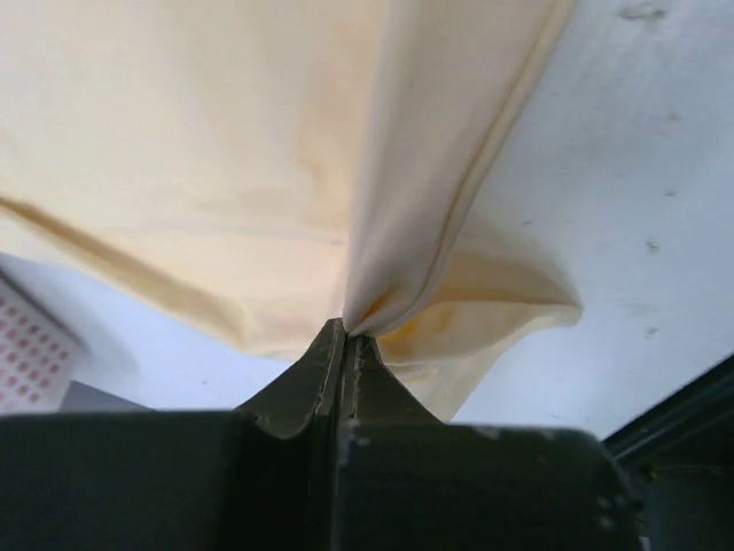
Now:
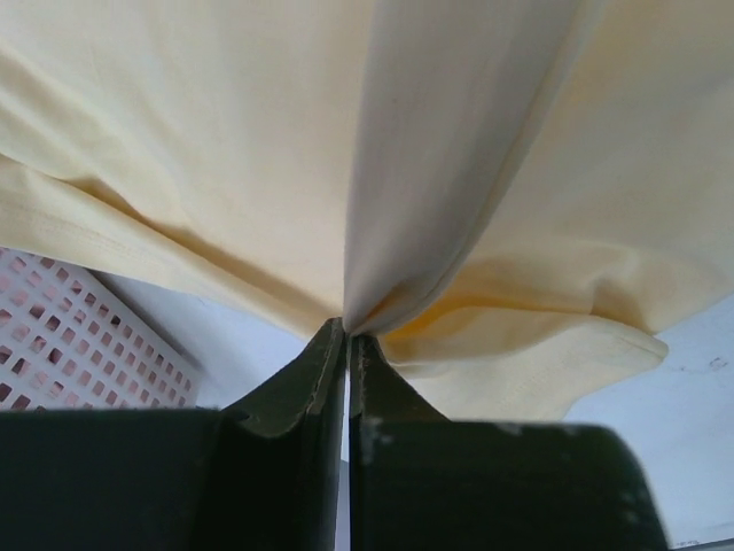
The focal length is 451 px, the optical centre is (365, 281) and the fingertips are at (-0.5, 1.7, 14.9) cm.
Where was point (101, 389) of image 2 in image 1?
out of view
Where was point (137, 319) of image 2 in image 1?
[12, 293]
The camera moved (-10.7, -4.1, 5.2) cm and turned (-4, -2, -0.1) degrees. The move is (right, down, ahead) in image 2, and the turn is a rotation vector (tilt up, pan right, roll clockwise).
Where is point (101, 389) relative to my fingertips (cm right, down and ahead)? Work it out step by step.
Same point in image 1: out of view, so can't triangulate
Depth by eye ≈ 25.4 cm
Right of the camera ≈ -15.1 cm
Down from the camera ≈ 6.2 cm
From the fingertips = (right, down, depth) - fingertips = (-15.1, 6.2, 25.4) - (-0.5, 1.7, 14.9) = (-14.6, 4.5, 10.5) cm
Is that point where the fingertips would close? no
